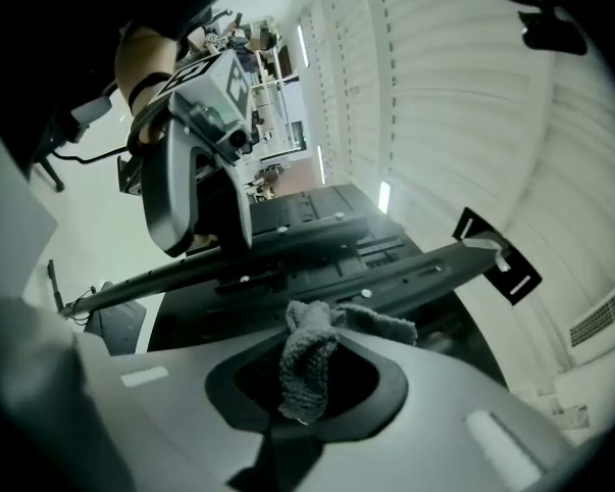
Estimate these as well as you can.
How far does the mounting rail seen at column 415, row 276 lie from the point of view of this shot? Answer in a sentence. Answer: The distance between the lens and the mounting rail seen at column 415, row 276 is 19.0 centimetres.
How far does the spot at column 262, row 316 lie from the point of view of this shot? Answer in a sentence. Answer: The distance between the lens and the spot at column 262, row 316 is 18.8 centimetres.
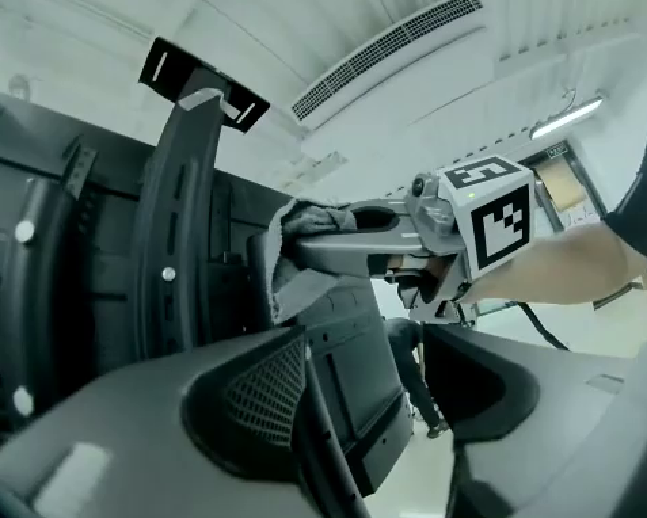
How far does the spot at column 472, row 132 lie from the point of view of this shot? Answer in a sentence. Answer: The distance between the lens and the spot at column 472, row 132 is 187.5 centimetres.
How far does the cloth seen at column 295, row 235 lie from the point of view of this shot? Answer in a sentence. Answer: The distance between the lens and the cloth seen at column 295, row 235 is 16.4 centimetres.
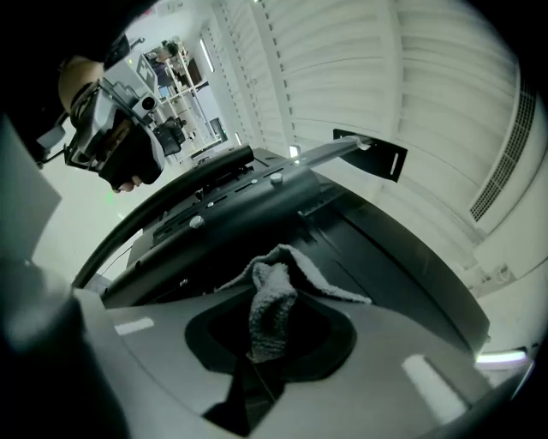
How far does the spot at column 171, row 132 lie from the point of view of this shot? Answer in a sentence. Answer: The distance between the lens and the spot at column 171, row 132 is 167.5 centimetres.
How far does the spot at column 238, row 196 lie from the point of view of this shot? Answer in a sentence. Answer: The distance between the lens and the spot at column 238, row 196 is 20.9 centimetres.
